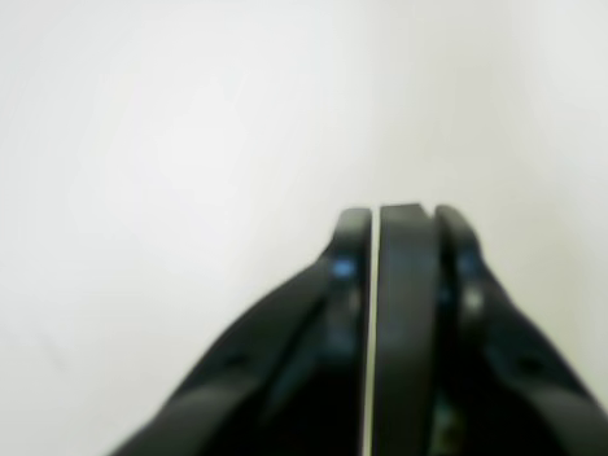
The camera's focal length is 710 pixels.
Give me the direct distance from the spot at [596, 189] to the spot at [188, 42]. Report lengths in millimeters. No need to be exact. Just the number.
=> 108
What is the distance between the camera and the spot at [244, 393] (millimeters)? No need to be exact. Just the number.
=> 79
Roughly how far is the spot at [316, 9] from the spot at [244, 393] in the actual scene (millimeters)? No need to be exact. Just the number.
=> 120
